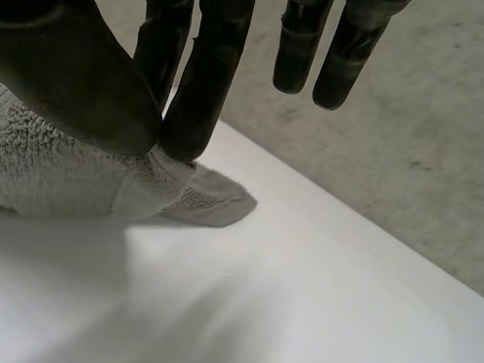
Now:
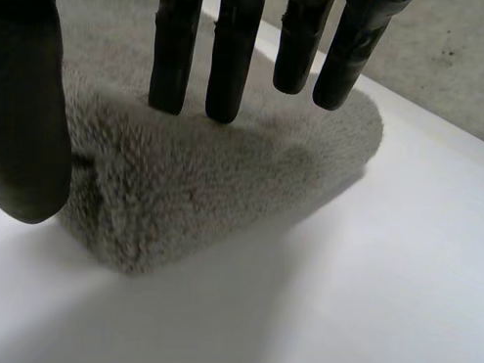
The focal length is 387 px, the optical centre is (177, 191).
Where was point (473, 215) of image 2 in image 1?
[277, 246]
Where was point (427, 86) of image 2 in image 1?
[276, 136]
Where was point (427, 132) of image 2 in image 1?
[265, 175]
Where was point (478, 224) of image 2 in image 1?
[279, 253]
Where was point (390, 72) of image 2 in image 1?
[248, 123]
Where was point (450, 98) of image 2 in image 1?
[292, 147]
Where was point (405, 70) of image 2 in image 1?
[259, 122]
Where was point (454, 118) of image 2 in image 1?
[296, 164]
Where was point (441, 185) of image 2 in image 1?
[257, 220]
